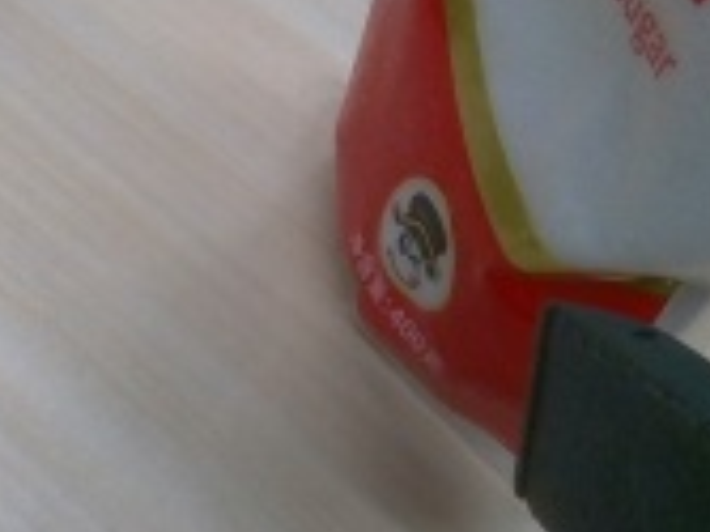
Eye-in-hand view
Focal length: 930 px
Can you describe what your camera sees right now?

A red, gold and white package with the word 'sugar' partly visible lies on a pale surface with a faint wood grain. It has a small round logo on its red part, and it runs out of view on the right. A dark gripper finger is in front of it at the lower right, and the image is a bit blurry.

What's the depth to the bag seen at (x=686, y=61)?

12.4 cm.

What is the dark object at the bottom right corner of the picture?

Part of your gripper

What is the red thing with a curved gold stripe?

A bag of sugar

